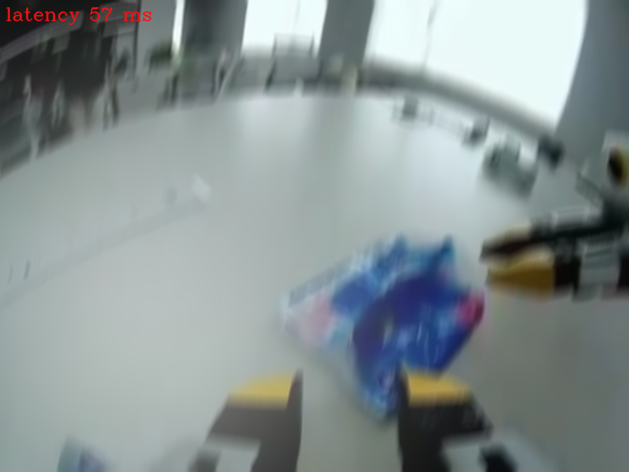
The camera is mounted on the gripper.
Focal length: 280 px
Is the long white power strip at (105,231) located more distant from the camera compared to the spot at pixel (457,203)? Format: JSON {"value": false}
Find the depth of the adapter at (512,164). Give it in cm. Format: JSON {"value_cm": 48.7}
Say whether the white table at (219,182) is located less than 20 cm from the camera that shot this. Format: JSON {"value": false}
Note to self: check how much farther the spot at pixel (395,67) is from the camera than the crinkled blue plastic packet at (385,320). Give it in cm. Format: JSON {"value_cm": 186.8}
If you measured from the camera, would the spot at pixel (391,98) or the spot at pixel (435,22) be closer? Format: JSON {"value": "spot at pixel (391,98)"}
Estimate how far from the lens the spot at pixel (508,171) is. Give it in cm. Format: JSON {"value_cm": 49.4}
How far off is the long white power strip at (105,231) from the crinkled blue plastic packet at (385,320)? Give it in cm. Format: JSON {"value_cm": 28.3}
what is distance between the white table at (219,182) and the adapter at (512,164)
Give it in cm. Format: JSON {"value_cm": 56.8}
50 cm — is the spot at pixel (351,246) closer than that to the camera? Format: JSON {"value": true}
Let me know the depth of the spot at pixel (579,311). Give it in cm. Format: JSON {"value_cm": 20.6}
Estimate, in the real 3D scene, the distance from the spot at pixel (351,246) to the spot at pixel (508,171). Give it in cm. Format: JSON {"value_cm": 47.3}
